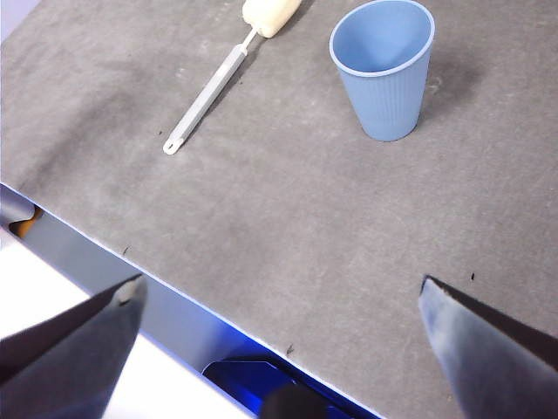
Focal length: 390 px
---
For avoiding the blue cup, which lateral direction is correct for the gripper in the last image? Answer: left
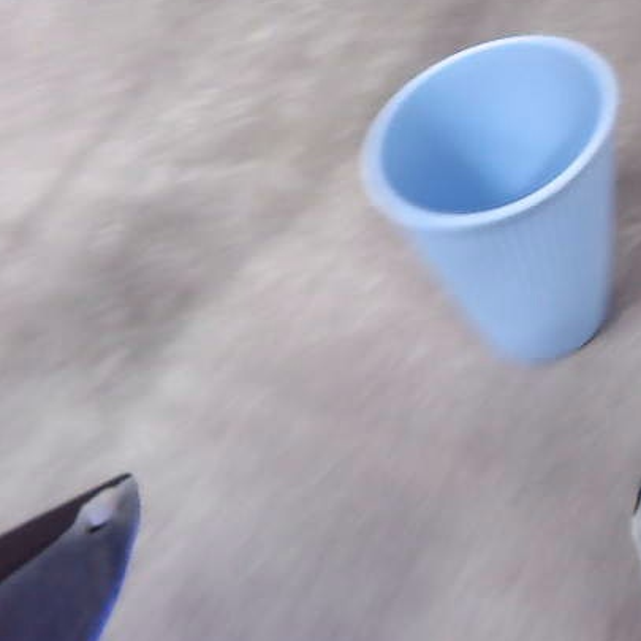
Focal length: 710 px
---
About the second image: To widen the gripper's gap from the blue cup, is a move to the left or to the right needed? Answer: left
